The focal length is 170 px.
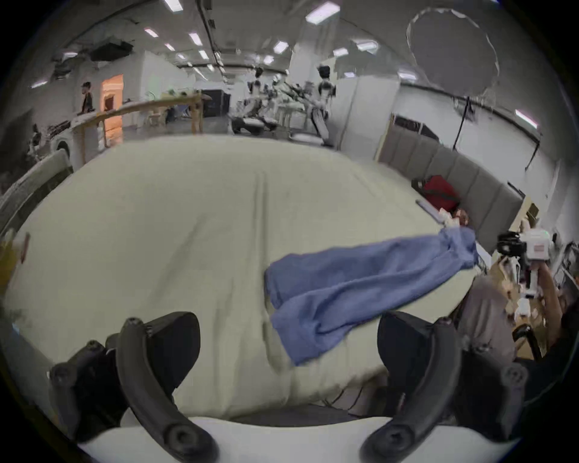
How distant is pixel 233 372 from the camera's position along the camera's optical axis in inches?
4.57

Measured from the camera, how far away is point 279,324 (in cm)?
15.5

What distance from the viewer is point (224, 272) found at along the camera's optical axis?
7.83 inches

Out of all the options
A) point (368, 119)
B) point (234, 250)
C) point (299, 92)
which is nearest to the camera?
point (234, 250)

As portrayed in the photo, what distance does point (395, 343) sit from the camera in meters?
0.066

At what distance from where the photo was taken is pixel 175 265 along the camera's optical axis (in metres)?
0.187

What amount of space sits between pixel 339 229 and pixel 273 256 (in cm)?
15.6

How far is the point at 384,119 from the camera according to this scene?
212.9 cm

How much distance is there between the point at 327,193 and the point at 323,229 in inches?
7.09

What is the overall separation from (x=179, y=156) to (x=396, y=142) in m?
1.375

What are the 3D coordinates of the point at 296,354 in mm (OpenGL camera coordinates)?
(7, -117, -137)

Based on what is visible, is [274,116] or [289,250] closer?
[289,250]

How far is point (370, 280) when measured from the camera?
8.08 inches

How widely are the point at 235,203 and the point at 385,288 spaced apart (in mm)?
299

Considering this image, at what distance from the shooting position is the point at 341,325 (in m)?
0.167

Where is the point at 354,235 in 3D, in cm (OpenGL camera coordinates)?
(12.8, -0.7, -32.1)

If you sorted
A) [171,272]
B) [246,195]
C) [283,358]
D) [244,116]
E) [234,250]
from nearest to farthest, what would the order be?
[283,358], [171,272], [234,250], [246,195], [244,116]

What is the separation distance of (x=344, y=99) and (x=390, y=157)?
2827 millimetres

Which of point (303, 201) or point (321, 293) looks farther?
point (303, 201)

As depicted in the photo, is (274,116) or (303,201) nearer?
(303,201)

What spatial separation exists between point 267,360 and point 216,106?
8.701 m

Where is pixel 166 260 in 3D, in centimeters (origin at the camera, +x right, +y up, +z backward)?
(-16.3, -3.8, -18.7)

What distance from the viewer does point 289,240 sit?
0.270 meters
